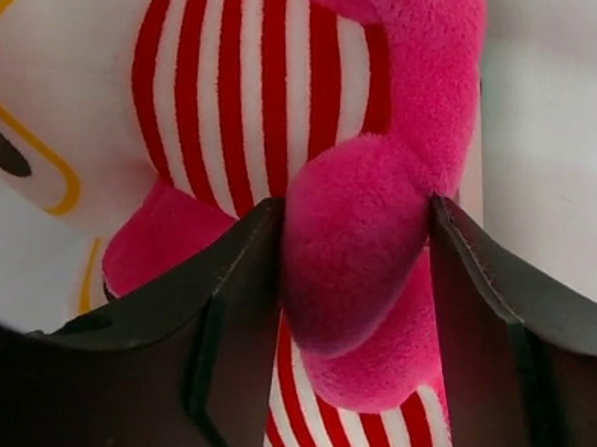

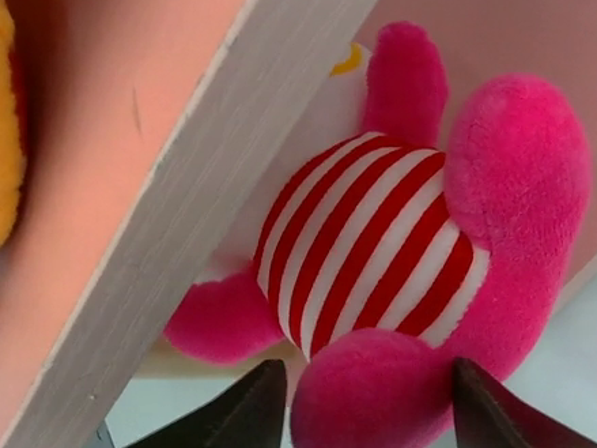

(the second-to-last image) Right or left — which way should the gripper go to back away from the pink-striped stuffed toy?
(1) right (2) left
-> 1
